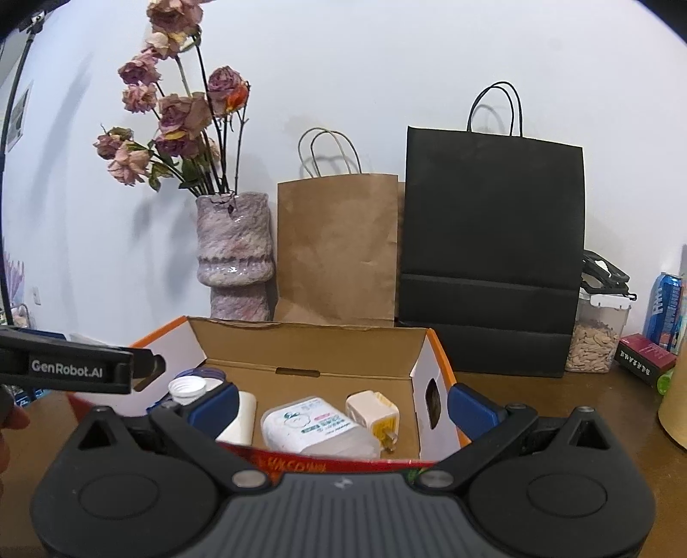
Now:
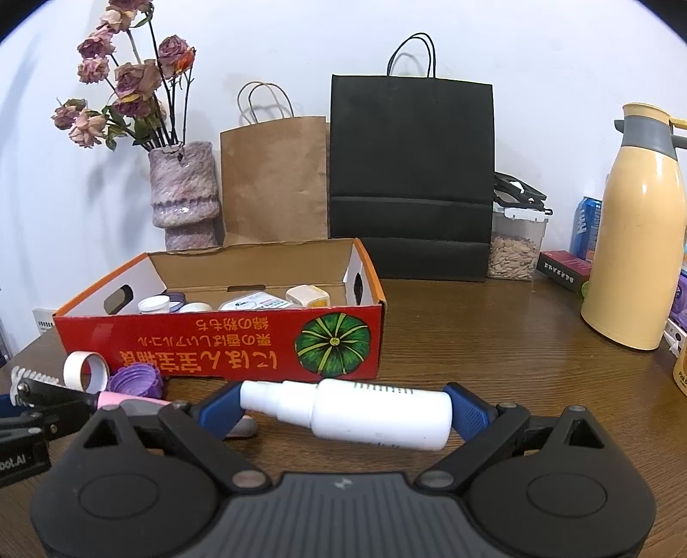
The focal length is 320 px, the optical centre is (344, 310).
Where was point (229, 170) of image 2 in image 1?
[286, 228]
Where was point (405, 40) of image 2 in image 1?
[484, 90]
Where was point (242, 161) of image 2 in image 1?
[302, 219]
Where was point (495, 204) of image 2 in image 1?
[581, 290]
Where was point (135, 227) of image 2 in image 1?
[181, 274]
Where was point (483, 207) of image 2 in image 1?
[569, 293]
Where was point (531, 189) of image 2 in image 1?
[615, 269]
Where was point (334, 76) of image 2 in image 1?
[410, 128]
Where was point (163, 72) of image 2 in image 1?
[214, 108]
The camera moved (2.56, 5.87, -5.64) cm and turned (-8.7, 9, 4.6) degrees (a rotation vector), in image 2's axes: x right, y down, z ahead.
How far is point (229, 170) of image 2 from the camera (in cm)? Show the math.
Same point in image 1: (286, 228)
Lens distortion: too large to triangulate
Estimated depth ≈ 52.2 cm
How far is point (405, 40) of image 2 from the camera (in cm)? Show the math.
Same point in image 1: (484, 90)
Lens distortion: too large to triangulate
Estimated depth ≈ 42.0 cm
